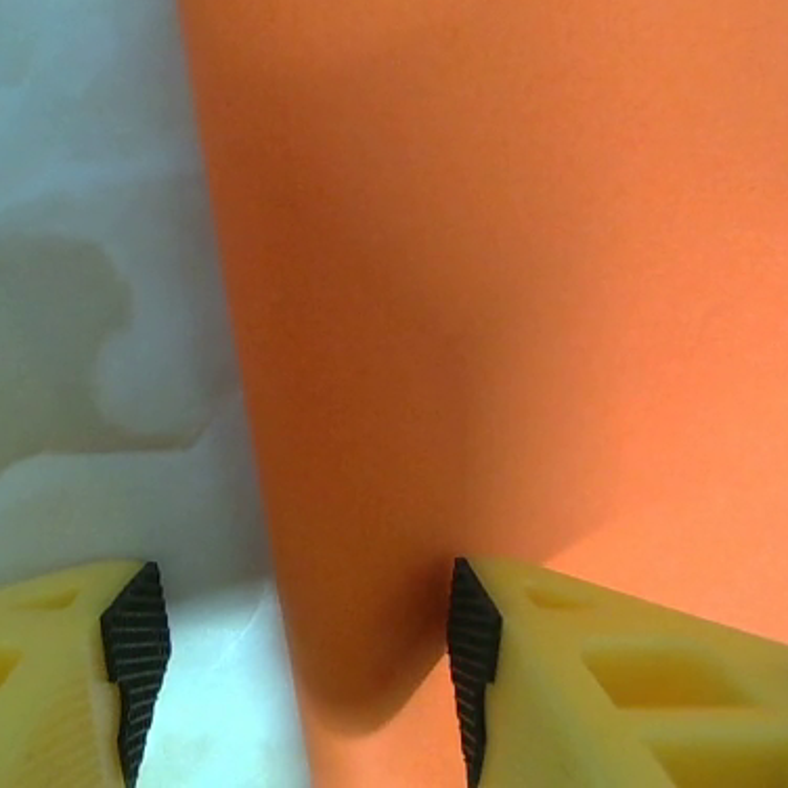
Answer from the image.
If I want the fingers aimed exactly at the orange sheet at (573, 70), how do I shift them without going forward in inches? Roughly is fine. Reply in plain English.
About 1 inch to the right and 2 inches up.
